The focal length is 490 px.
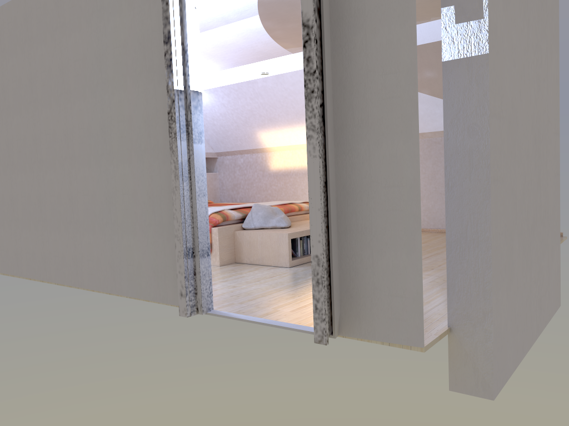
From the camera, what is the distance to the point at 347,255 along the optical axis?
7.81 feet

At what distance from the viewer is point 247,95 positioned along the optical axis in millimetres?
7236

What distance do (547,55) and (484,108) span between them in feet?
5.10

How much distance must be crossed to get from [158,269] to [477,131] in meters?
2.12

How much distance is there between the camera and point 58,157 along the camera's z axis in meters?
3.92

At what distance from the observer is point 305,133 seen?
735cm

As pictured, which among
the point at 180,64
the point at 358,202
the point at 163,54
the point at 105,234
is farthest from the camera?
the point at 105,234

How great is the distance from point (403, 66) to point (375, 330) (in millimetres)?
1207

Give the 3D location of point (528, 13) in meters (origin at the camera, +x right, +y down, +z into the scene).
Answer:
(1.44, -1.18, 2.91)

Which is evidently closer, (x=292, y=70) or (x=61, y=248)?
(x=61, y=248)

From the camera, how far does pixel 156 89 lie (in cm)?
313

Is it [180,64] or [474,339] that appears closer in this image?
[474,339]

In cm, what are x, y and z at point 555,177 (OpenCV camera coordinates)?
(205, -27, 373)

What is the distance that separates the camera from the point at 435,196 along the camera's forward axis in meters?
6.43

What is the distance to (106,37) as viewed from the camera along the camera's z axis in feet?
11.2

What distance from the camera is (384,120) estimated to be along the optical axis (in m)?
2.21

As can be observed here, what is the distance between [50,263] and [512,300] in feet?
11.5

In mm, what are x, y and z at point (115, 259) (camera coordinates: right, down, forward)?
(-1222, 339, 3560)

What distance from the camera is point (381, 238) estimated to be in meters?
2.27

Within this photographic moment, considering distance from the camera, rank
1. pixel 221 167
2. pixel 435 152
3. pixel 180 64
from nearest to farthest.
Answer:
pixel 180 64
pixel 435 152
pixel 221 167

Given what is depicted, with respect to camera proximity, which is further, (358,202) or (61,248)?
(61,248)

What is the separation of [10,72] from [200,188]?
2595mm

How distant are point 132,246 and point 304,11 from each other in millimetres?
2016
